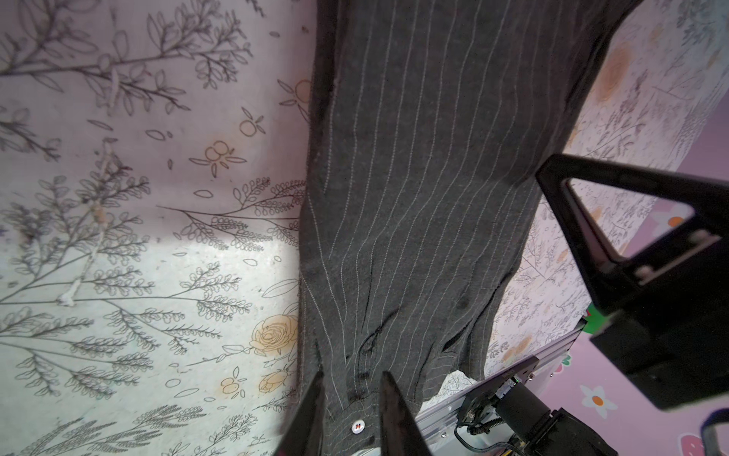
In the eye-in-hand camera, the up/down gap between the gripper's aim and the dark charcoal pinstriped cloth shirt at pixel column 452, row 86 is 0.094m up.
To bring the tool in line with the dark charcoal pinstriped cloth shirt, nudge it right.
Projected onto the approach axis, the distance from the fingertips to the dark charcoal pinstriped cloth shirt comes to 0.068m.
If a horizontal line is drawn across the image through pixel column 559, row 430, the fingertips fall above it.
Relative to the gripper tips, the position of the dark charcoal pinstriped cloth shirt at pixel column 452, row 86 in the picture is higher.
